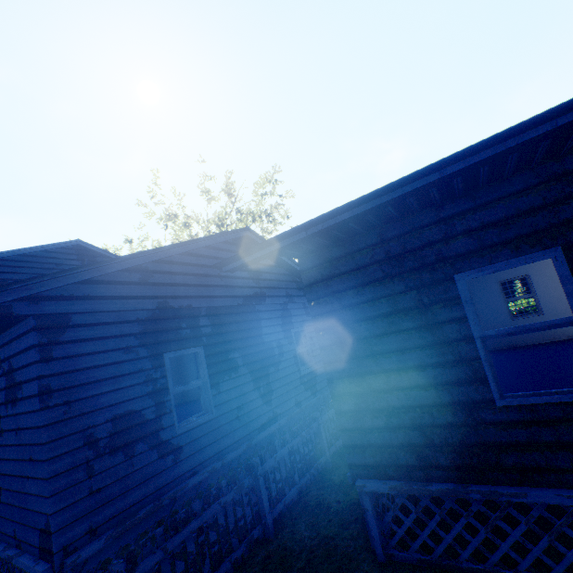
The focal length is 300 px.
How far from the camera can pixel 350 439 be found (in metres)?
4.36

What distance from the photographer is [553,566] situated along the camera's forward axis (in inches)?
126

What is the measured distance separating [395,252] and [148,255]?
4.57m

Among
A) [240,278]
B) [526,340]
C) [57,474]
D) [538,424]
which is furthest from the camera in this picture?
[526,340]

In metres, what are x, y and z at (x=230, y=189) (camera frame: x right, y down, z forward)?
(-5.58, -9.63, 29.69)

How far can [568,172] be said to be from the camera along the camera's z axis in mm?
3154

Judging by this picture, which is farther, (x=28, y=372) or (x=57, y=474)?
(x=28, y=372)

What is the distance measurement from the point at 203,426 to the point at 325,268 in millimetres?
4419

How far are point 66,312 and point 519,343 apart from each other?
1406 centimetres

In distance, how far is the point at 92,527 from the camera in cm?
433

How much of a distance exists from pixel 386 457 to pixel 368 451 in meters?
0.25

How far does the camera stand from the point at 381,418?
4124 millimetres

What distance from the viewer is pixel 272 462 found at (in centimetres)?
573

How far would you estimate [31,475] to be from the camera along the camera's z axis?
4371mm

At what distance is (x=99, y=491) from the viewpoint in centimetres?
453

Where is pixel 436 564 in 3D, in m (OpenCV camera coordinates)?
(1.93, 3.58, 3.78)

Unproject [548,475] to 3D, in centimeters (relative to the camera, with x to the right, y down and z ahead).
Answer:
(283, 204, 317)

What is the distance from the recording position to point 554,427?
315 centimetres

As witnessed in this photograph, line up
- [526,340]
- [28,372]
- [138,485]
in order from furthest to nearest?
[526,340] > [138,485] > [28,372]

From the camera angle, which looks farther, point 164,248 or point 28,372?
point 164,248

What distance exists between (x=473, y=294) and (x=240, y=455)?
35.1 ft

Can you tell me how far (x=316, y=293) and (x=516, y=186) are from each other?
2.81 metres
